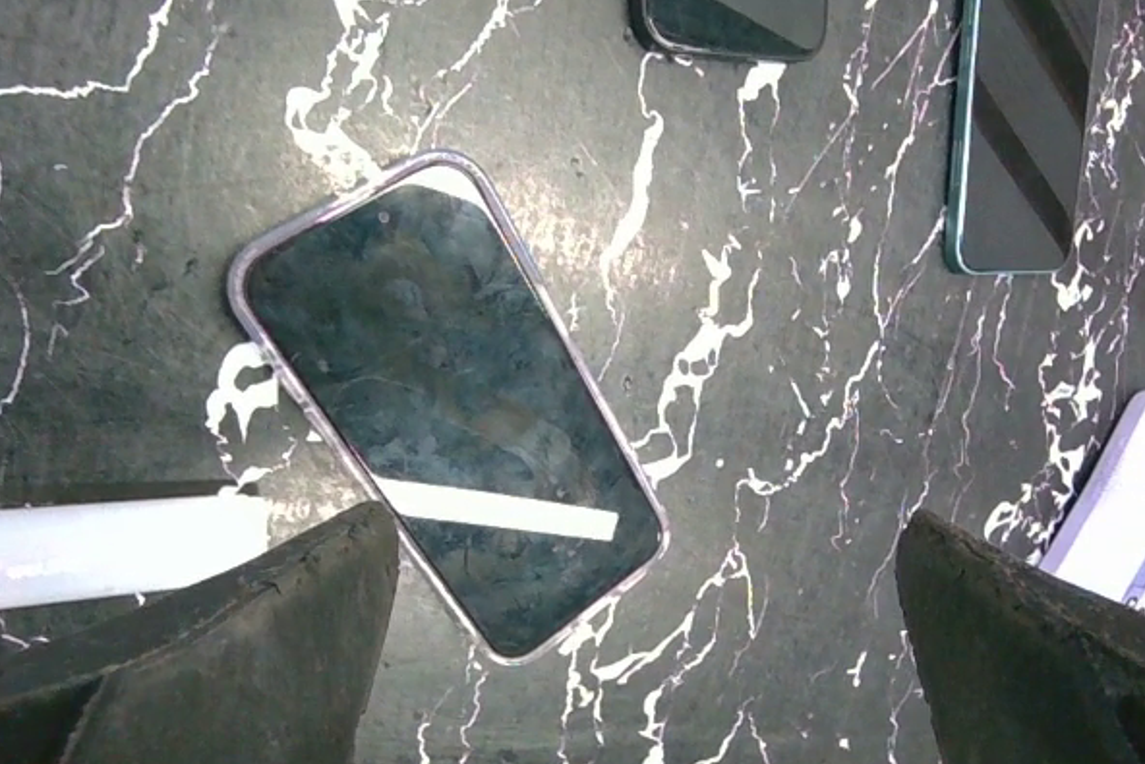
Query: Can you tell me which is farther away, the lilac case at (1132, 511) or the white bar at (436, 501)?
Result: The lilac case
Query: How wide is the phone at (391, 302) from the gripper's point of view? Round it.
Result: Approx. 3in
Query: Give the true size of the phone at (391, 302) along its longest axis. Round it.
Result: Approx. 6in
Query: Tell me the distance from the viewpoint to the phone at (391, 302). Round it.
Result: Approx. 9in
